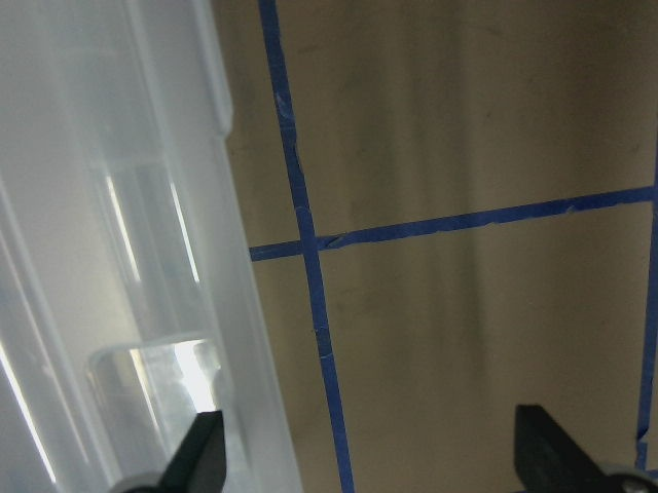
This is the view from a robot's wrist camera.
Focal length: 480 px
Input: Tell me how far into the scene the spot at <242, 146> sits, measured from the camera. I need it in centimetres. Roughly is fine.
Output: 30 cm, roughly.
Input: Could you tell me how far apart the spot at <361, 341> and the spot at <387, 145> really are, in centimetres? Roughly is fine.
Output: Roughly 14 cm.
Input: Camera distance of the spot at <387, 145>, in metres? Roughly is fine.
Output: The camera is 0.30 m from the spot at <387, 145>.
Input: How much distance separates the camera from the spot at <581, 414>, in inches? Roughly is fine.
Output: The camera is 15 in from the spot at <581, 414>.
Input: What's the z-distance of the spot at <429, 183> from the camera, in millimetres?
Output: Looks like 311 mm.
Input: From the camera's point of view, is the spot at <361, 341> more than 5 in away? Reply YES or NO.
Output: YES
